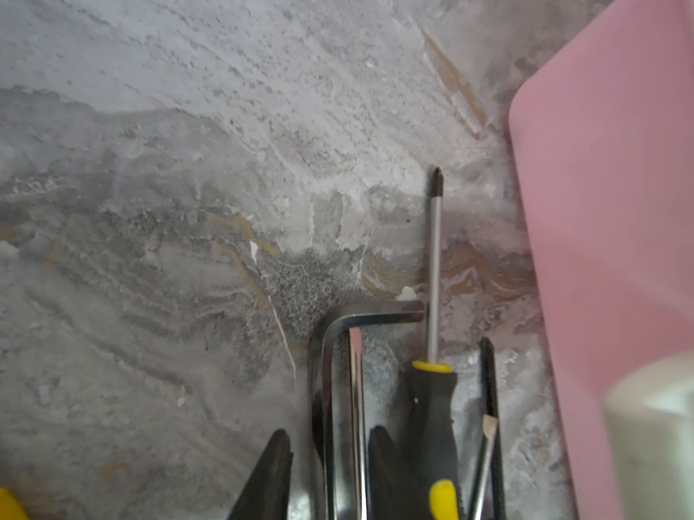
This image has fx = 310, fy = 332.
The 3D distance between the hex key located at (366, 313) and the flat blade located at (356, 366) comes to 1.9cm.
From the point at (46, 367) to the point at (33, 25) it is 10.8cm.
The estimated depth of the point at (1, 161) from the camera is 9.5cm.
